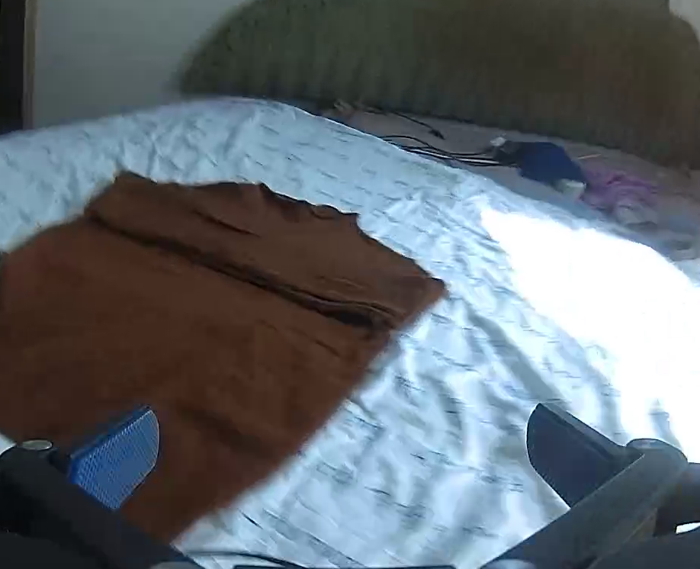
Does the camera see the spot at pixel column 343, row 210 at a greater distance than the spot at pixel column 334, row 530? Yep
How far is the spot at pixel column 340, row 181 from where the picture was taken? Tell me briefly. The spot at pixel column 340, row 181 sits about 947 millimeters away.
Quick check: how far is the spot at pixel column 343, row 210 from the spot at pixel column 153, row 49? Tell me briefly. About 900 millimeters apart.
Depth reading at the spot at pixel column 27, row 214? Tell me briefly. That's 660 millimeters.
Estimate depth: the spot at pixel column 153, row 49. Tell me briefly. It's roughly 1379 millimeters from the lens.
